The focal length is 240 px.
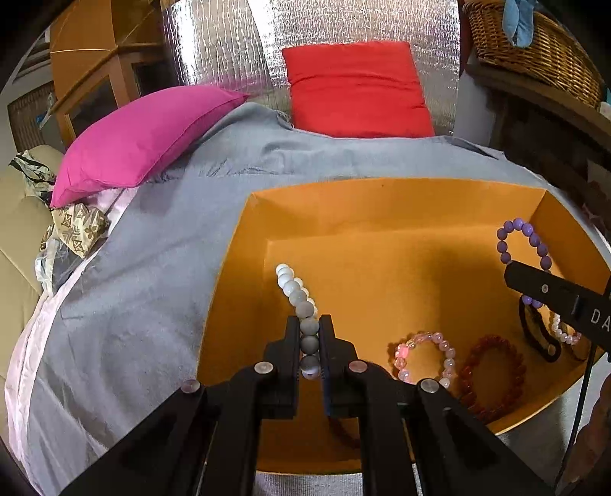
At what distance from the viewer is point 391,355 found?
0.143 m

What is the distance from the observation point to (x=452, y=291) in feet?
0.550

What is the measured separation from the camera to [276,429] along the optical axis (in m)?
0.121

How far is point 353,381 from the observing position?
0.241 feet

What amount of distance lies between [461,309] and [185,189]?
0.397 m

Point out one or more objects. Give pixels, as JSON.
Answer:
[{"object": "grey-white bead bracelet", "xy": [301, 305]}]

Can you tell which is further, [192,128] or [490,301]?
[192,128]

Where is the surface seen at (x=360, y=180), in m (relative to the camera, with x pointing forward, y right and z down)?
(0.185, 0.047, -0.069)

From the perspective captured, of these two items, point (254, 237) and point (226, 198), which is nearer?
point (254, 237)

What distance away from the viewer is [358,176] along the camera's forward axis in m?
0.318

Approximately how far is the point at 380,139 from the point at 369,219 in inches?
13.59

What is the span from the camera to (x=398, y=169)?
1.080 feet

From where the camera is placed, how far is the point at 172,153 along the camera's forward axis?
0.267 meters

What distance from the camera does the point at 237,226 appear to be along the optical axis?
0.539 feet

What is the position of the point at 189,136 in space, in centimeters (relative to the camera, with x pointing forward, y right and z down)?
(30.4, -18.5, -20.1)

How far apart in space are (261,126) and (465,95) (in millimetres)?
801

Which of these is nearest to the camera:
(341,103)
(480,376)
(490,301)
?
(480,376)

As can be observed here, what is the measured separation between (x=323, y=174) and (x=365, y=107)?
0.344m
